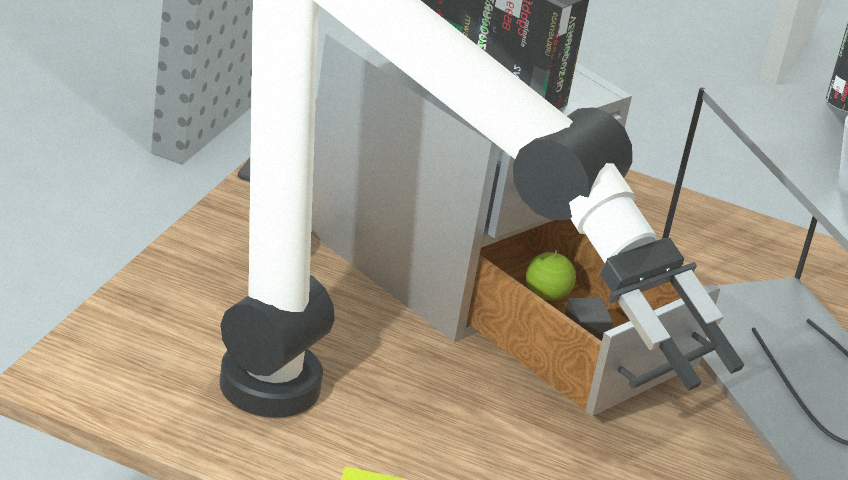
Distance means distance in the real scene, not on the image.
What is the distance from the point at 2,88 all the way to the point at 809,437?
2.564m

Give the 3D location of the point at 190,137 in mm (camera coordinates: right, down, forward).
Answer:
(-513, -225, 4208)

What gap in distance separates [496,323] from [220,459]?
1.381 feet

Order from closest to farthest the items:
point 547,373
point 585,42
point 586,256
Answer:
point 547,373
point 586,256
point 585,42

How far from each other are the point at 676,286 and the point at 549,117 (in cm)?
22.3

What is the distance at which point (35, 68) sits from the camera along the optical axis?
14.741 feet

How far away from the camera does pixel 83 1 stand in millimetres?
4818

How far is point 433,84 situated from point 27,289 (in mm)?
1914

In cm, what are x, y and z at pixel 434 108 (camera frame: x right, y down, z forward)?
(1.3, -16.1, 234.0)

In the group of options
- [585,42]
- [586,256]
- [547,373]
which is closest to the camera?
[547,373]

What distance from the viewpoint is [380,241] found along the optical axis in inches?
98.14

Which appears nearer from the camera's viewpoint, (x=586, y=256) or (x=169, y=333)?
(x=169, y=333)

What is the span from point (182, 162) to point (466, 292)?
1.923m

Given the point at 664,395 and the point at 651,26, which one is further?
the point at 651,26

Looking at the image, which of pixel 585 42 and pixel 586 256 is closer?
pixel 586 256

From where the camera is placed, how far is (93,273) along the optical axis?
3824 mm

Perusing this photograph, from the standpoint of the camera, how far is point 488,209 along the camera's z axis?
2358 millimetres

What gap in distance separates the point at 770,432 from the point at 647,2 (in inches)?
121.69

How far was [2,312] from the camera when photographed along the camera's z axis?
3671mm

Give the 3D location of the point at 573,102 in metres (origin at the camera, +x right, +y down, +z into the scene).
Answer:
(0.187, -0.172, 2.398)

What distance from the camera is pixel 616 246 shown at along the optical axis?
198.5 cm

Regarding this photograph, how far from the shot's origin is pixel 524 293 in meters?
2.351

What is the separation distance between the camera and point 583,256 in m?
2.532
